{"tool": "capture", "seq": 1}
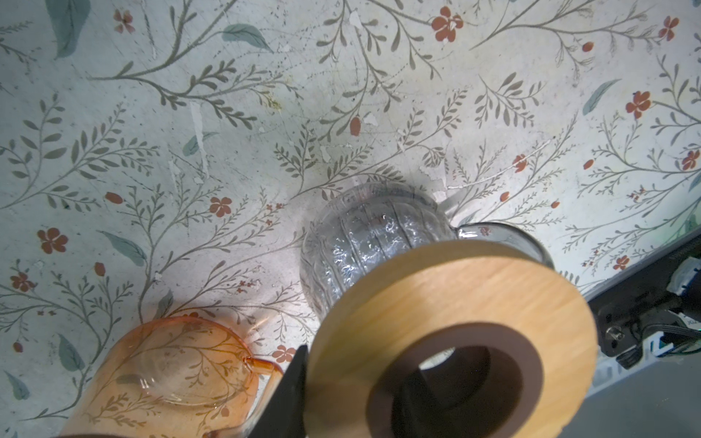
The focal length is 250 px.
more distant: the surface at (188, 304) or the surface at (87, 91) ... The surface at (188, 304)
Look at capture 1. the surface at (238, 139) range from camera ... 0.155 m
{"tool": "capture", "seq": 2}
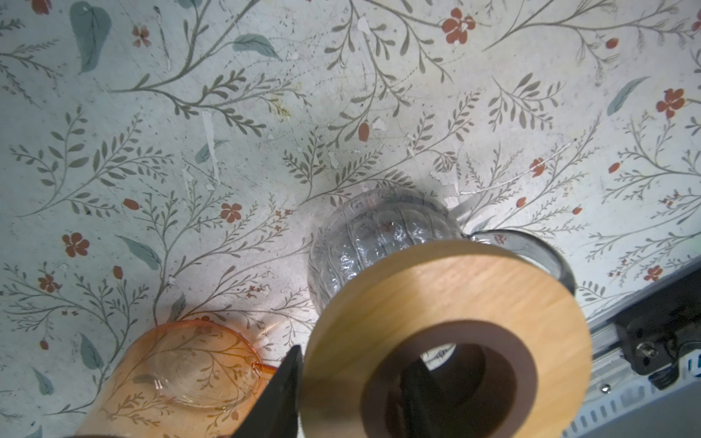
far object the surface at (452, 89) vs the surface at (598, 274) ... The surface at (598, 274)
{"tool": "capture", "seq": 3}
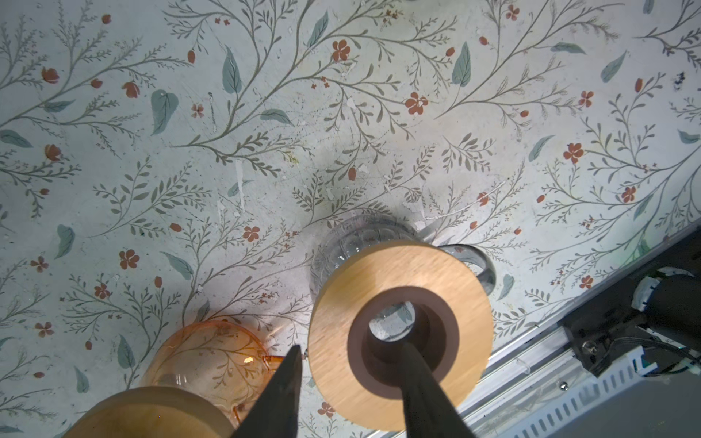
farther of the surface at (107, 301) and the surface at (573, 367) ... The surface at (573, 367)
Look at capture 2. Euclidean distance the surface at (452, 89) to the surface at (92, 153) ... 0.227 m
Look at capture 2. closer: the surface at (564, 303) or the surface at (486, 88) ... The surface at (564, 303)
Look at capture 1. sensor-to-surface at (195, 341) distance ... 0.183 m
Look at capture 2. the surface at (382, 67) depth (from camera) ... 0.151 m
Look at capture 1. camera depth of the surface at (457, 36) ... 0.155 m
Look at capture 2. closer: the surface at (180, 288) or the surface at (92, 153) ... The surface at (92, 153)
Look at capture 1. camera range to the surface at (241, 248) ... 0.174 m
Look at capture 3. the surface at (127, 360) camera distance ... 0.225 m
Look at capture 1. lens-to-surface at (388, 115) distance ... 0.163 m
